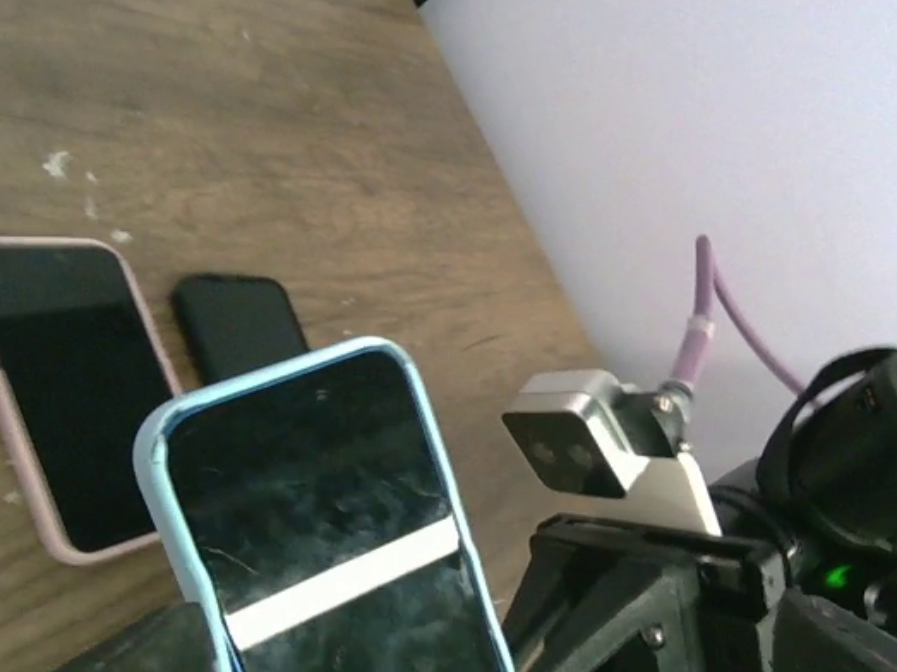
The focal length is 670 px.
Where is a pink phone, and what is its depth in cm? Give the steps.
Location: (52, 391)
Opposite edges: (23, 236), (142, 545)
Size in the image = sqrt((142 - 23)^2 + (545 - 236)^2) = 331 px
Actual size: about 15.3 cm
Depth = focal length * actual size / size in the image = 670 * 15.3 / 331 = 31.0 cm
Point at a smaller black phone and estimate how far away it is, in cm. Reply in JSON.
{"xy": [242, 326], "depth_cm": 38.4}
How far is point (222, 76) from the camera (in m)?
0.470
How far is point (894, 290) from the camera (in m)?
0.644
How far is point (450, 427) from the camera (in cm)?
50.7
